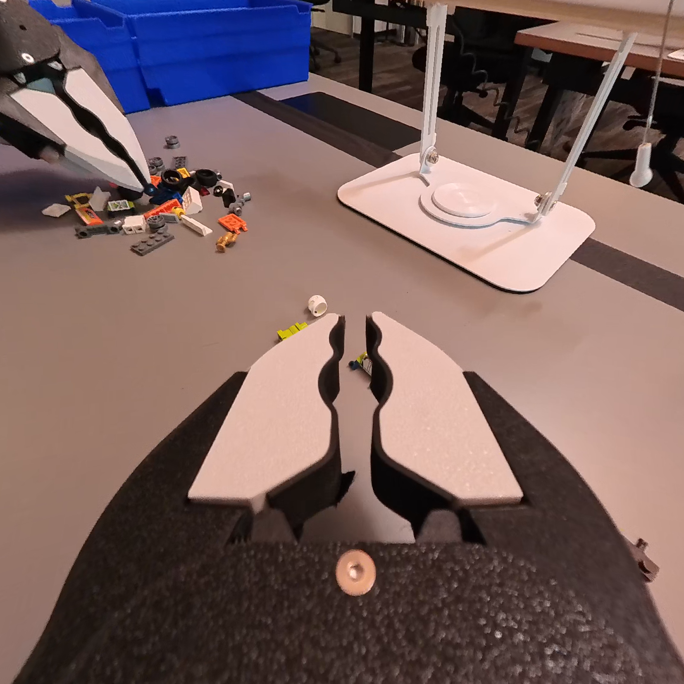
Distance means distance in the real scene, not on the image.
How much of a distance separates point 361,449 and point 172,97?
0.608m

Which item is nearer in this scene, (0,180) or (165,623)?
(165,623)

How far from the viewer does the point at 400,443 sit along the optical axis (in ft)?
0.243

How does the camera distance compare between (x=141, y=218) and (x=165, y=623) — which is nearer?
(x=165, y=623)

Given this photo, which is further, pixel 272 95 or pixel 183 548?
pixel 272 95

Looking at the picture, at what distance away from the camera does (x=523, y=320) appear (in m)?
0.240

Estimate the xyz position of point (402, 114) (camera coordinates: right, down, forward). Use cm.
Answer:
(9.8, -35.7, 51.7)

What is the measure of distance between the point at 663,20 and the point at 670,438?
22.3 cm

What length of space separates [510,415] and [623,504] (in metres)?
0.144

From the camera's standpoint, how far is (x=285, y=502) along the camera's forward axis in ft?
0.220

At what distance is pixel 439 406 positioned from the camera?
0.272 ft

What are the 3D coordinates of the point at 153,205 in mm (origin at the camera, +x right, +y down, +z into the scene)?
(-186, -136, 341)

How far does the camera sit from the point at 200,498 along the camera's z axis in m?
0.065

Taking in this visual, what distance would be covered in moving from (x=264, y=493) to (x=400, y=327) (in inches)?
2.78

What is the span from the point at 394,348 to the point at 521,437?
0.044 m

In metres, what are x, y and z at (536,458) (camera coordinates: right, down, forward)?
(0.042, 0.025, 0.069)

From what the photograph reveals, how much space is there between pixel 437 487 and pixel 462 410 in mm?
23

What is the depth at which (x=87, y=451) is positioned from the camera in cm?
18.3

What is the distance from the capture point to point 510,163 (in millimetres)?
407

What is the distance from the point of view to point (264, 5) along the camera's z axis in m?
0.623

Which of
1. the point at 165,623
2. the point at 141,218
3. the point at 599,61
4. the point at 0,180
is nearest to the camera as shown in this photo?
the point at 165,623

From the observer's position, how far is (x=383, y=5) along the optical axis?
160.4 cm

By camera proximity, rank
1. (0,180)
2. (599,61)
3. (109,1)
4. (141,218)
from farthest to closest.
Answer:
(599,61), (109,1), (0,180), (141,218)
